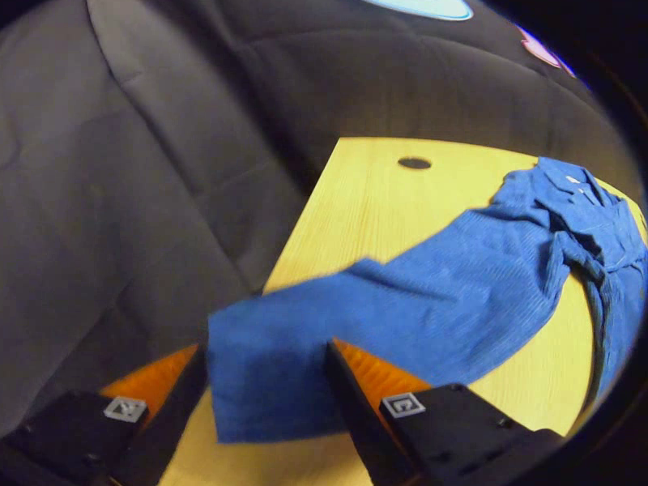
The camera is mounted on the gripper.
<question>How far off is the table seen at [360, 189] from whoever took this picture? (Unit: mm)</question>
<answer>363</answer>
<question>Along the viewing direction, how far away is the point at [130, 225]? (Unit: mm)</question>
<answer>389</answer>
<question>What depth does the camera see the point at [271, 78] at? (Unit: mm)</question>
<answer>435</answer>
<question>Give me the range from the camera to the point at [58, 154]. (Unit: mm)</question>
<answer>226</answer>
<question>Please tell me the depth of the point at [413, 87] as seen from the camera. (Unit: mm)</question>
<answer>392</answer>
<question>depth from camera for the point at [59, 306]
(Unit: mm)</question>
<answer>247</answer>
<question>So how far away from us is the point at [402, 199] in this picture? (Unit: mm)</question>
<answer>333</answer>
